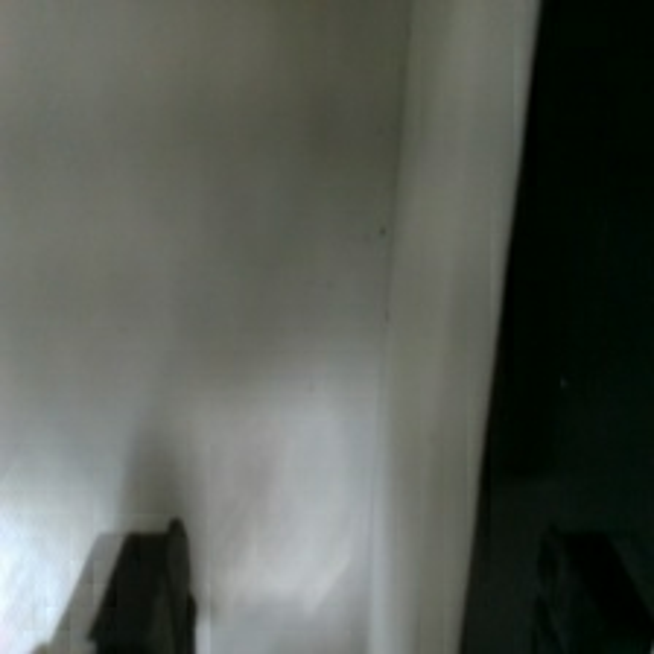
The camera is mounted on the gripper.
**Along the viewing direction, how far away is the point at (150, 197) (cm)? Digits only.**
6.9

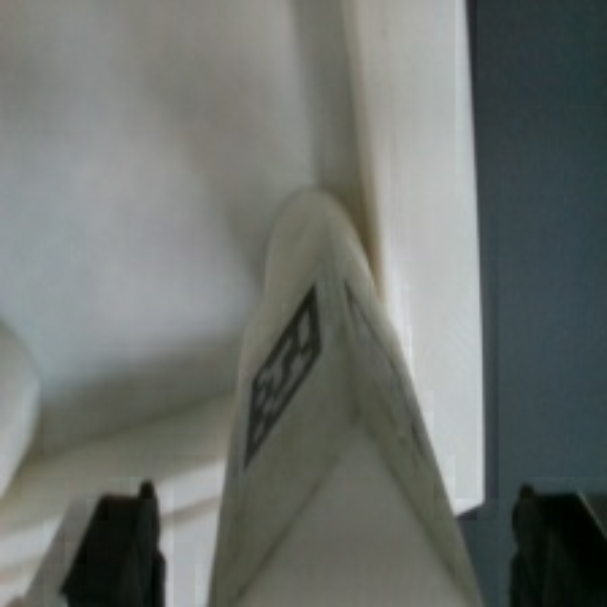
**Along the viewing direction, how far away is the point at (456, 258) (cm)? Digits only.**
12.0

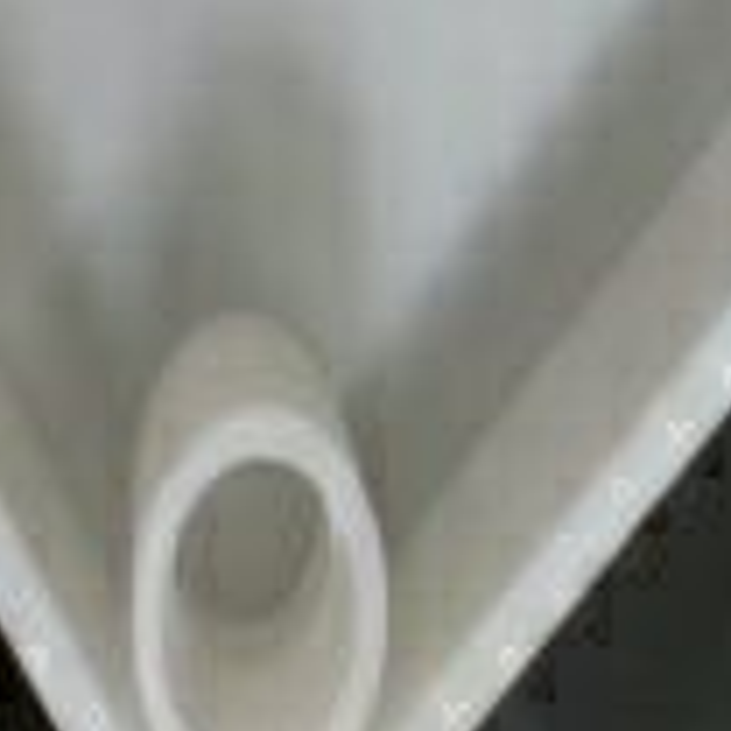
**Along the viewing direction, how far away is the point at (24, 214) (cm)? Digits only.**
14.8

